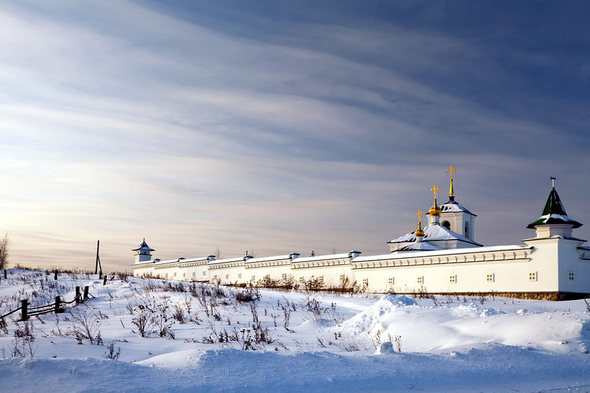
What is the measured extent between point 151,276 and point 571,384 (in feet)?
155

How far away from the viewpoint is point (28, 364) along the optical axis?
565 centimetres

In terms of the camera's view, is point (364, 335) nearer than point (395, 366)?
No

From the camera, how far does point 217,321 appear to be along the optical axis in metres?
13.7

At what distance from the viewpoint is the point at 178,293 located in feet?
67.8

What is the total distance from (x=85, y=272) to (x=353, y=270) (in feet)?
75.0

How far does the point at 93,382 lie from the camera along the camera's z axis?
5.45 meters

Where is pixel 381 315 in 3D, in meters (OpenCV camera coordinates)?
(2.02, 2.77, 12.38)

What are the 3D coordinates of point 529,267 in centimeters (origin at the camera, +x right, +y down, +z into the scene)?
(1191, 362, 2703)

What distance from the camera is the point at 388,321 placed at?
1176 centimetres

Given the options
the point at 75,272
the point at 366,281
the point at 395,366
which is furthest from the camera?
the point at 75,272

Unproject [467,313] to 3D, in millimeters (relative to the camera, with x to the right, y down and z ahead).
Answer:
(3868, 2620, 11906)

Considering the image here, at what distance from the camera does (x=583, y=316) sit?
9.67 meters

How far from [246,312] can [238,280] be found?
95.8ft

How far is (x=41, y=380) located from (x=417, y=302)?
1352 cm

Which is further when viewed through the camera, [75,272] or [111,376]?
[75,272]

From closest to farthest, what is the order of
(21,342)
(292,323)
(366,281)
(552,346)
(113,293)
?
1. (552,346)
2. (21,342)
3. (292,323)
4. (113,293)
5. (366,281)

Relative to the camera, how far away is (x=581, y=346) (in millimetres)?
8430

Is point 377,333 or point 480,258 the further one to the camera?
point 480,258

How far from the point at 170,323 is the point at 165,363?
740 centimetres

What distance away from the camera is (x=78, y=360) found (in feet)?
19.6

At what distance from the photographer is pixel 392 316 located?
469 inches

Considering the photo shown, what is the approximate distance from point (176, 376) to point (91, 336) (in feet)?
17.6
